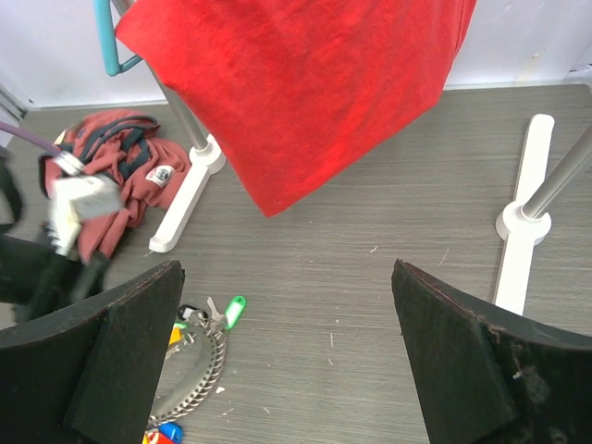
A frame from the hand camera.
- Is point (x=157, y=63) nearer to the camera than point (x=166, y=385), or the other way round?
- Point (x=157, y=63).
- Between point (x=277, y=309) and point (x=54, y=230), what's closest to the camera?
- Point (x=54, y=230).
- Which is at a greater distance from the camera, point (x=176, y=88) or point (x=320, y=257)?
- Point (x=320, y=257).
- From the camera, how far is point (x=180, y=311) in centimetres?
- About 51.1cm.
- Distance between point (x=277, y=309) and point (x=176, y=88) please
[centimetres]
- About 33.2cm.
